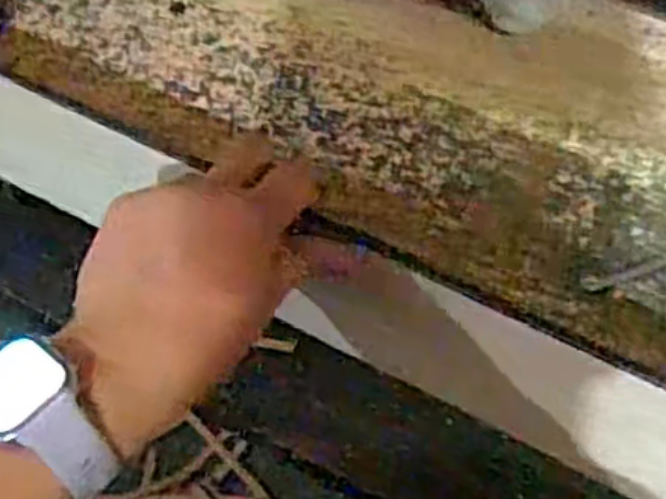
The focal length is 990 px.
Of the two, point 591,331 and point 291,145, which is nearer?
point 591,331

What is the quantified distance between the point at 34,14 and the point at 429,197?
0.26m

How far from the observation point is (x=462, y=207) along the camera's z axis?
487 millimetres

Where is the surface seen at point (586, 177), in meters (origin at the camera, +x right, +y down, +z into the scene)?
(0.125, -0.036, 0.493)

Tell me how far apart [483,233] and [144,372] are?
0.587 feet

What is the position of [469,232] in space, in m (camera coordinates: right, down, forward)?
(0.066, -0.009, 0.478)

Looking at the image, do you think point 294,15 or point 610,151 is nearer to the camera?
point 610,151

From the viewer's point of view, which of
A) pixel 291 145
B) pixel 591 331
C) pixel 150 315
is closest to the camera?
pixel 150 315

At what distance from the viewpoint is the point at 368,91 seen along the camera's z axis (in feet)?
1.74

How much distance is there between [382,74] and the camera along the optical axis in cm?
53.8

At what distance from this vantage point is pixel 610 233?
47.7 centimetres

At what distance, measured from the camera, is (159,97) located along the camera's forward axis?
528 mm

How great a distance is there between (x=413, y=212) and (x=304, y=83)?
10.1 centimetres

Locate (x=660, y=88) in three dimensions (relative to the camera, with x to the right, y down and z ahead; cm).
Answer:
(17.3, -8.5, 52.5)

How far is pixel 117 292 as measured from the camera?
0.38 meters

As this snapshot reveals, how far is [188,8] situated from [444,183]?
0.19 metres

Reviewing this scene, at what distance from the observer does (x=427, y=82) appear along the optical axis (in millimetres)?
539

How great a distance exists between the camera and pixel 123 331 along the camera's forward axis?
15.27 inches

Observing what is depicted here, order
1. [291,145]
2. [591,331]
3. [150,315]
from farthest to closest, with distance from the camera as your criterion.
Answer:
[291,145] > [591,331] > [150,315]

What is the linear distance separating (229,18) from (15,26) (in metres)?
0.12

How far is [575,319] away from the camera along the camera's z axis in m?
0.46

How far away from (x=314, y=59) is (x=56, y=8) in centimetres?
15.6

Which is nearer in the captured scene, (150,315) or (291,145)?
(150,315)
